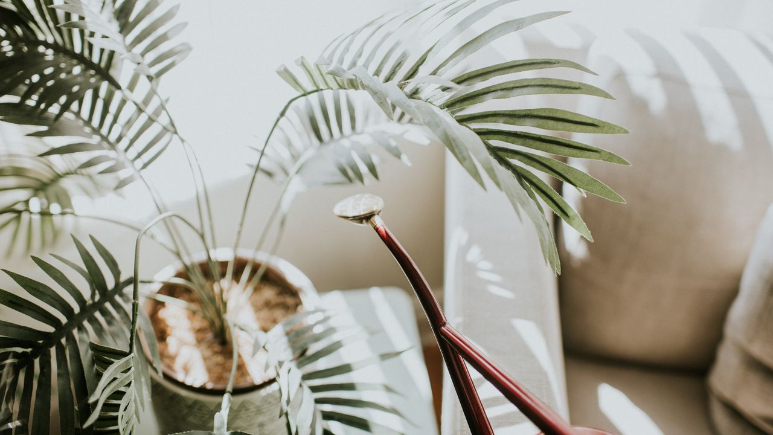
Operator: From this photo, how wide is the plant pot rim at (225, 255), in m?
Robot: 0.227 m
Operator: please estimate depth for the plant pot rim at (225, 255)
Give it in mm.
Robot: 879 mm
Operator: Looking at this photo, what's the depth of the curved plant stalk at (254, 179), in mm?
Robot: 751 mm
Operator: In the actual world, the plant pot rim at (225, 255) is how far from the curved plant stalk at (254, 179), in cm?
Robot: 17.1 cm
